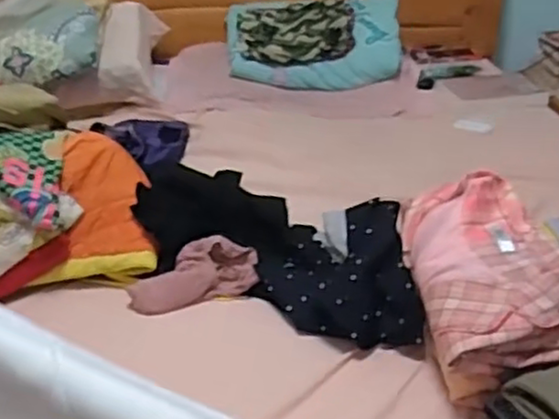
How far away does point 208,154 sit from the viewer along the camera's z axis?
163.2 centimetres

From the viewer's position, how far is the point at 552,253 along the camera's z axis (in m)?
0.97

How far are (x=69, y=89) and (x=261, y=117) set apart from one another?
0.49m

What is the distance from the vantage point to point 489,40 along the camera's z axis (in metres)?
2.23

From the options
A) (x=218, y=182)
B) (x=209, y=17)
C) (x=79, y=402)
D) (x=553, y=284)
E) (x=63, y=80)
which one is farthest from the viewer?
(x=209, y=17)

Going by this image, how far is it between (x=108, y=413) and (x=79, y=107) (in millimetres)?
1511

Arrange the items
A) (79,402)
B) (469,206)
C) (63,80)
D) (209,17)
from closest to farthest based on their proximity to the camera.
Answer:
(79,402), (469,206), (63,80), (209,17)

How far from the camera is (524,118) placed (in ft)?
5.82

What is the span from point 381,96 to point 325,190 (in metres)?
0.53

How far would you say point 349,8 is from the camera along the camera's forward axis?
1963mm

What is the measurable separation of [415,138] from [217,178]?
26.48 inches

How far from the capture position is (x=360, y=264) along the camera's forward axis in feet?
3.40

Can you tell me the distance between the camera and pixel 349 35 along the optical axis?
193.9cm

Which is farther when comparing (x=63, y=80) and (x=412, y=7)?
(x=412, y=7)

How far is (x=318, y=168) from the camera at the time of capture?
5.382 ft

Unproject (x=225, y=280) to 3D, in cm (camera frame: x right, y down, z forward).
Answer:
(-8.9, 11.7, 114.1)

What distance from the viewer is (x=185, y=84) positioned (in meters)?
1.94

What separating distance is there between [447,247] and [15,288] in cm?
69.4

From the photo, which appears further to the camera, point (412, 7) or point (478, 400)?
point (412, 7)

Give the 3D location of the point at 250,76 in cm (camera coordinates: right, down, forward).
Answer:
(-8.2, -37.1, 191.9)

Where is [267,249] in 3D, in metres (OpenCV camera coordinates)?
(-0.020, 0.067, 1.169)

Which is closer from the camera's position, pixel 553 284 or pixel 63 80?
pixel 553 284

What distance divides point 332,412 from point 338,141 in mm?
950
